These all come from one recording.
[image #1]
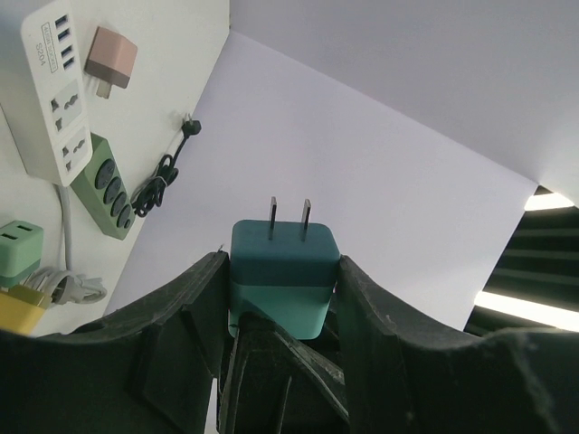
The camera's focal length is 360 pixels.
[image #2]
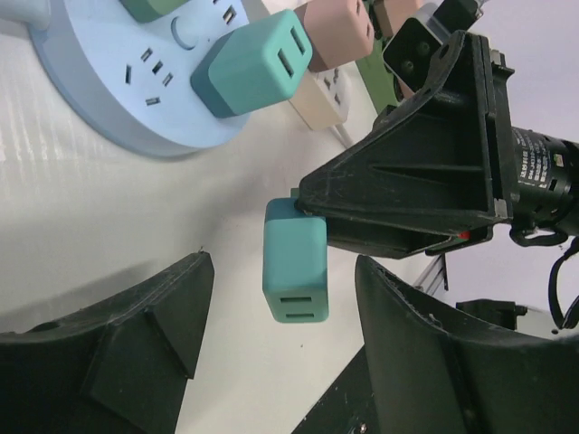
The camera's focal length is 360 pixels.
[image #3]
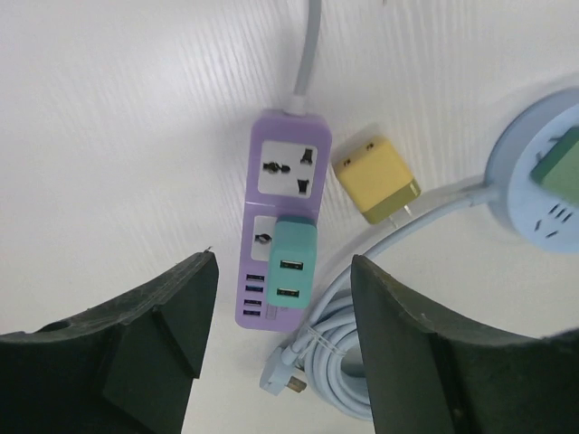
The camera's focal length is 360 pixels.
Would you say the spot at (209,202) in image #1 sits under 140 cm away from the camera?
Yes.
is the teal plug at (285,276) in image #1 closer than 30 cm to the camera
Yes.
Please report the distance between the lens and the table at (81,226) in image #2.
Depth: 15.0 cm.
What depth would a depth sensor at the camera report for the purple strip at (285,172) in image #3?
Approximately 22.2 cm.
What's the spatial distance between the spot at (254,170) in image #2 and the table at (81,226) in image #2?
I get 12.2 cm.
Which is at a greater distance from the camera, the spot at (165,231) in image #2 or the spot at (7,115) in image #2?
the spot at (165,231) in image #2
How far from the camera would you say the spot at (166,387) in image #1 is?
It's roughly 7.3 cm from the lens.
